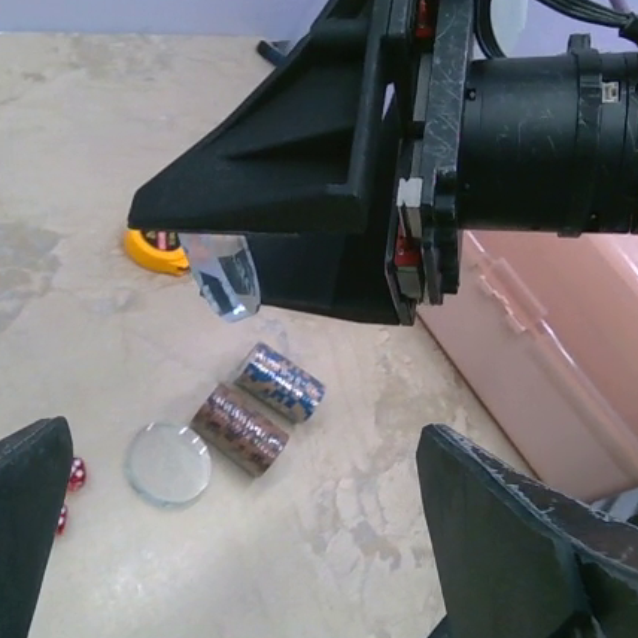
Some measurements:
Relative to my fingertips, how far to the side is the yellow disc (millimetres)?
left by 98 mm
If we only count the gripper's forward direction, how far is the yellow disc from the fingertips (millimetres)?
345 mm
